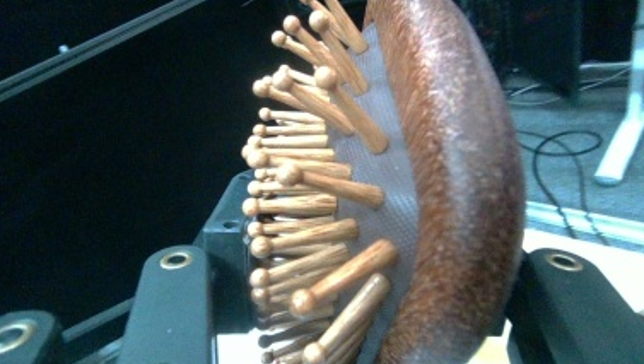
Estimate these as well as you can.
depth check: the spot at pixel (146, 60) vs the spot at pixel (226, 60), which is farther -> spot at pixel (226, 60)
Order the spot at pixel (45, 205) and the spot at pixel (638, 301) by distance to the camera: which is closest? -> spot at pixel (638, 301)
Which is more close to camera, the spot at pixel (619, 182) or the spot at pixel (74, 310)? -> spot at pixel (74, 310)
Need depth of the spot at pixel (113, 84) from the camera. (Unit: m) -> 1.042
In the actual world, the spot at pixel (113, 84) is how far from the spot at pixel (74, 310) in m? -> 0.675
